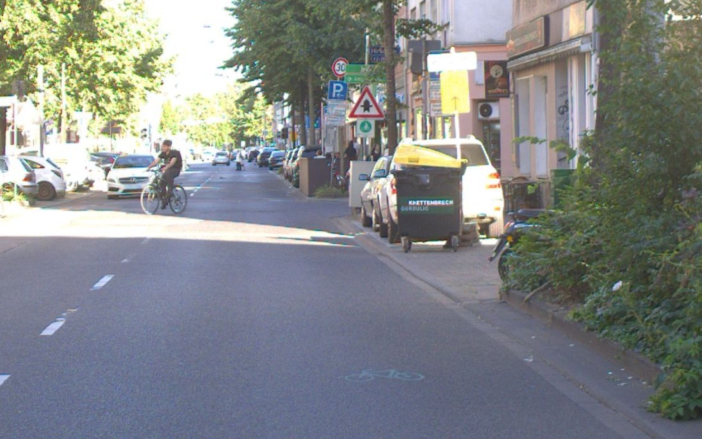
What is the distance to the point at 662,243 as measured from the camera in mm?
14579

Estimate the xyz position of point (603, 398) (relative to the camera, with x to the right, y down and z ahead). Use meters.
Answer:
(1.58, 1.12, 13.86)

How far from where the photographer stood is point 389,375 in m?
14.9

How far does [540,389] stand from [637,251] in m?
2.46

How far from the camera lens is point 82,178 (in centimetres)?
6971

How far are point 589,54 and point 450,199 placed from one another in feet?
38.1

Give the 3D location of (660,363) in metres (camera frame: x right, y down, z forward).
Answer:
(1.98, 0.92, 14.16)

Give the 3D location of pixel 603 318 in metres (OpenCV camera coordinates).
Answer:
(1.89, 0.73, 16.49)

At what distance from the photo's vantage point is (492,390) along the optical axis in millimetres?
14256

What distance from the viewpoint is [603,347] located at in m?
16.1

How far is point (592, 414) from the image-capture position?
13.0 m

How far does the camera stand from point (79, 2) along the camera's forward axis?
60.3 metres

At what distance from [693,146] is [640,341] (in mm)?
1400

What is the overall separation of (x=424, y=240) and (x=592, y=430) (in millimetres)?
19888

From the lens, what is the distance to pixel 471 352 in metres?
16.7

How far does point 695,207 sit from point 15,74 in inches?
2238

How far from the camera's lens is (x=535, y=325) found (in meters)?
19.1

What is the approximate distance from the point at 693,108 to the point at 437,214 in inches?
661
